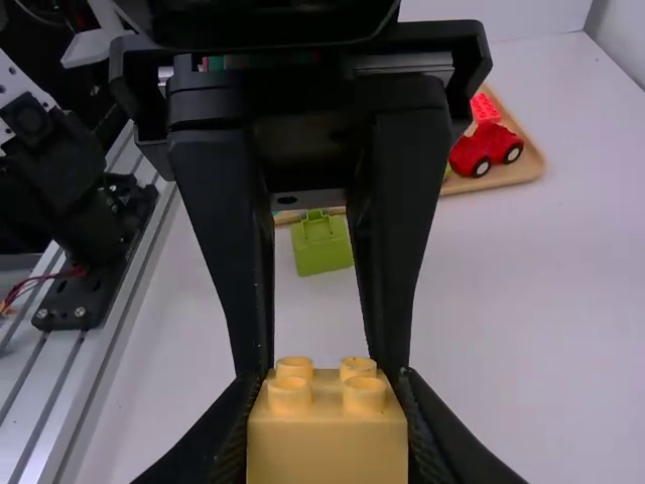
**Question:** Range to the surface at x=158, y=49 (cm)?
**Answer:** It's roughly 9.6 centimetres from the lens.

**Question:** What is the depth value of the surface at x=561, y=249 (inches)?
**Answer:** 16.1 inches, roughly.

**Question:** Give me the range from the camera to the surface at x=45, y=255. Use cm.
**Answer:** 43.6 centimetres from the camera.

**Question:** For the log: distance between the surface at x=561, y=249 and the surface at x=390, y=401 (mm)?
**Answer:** The distance is about 403 millimetres.

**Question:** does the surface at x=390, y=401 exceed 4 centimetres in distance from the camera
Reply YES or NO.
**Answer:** YES

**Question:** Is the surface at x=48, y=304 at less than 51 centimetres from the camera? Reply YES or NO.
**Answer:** YES

